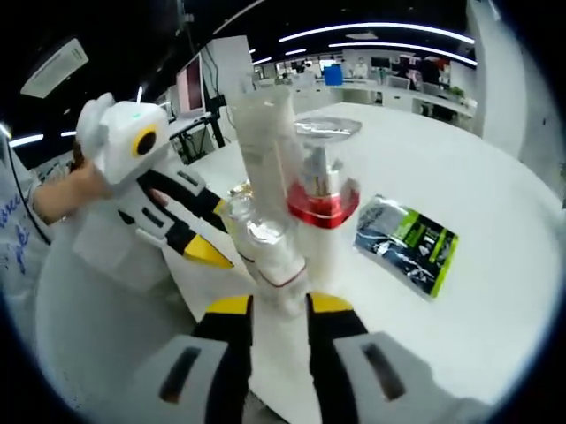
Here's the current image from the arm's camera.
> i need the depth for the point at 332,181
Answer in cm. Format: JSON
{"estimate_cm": 8.9}
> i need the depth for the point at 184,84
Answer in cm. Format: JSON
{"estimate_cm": 58.5}
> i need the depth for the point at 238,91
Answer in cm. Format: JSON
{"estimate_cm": 343.9}
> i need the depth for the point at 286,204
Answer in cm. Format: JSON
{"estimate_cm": 11.4}
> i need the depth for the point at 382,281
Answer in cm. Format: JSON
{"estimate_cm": 17.3}
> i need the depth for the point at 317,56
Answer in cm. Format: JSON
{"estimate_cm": 375.2}
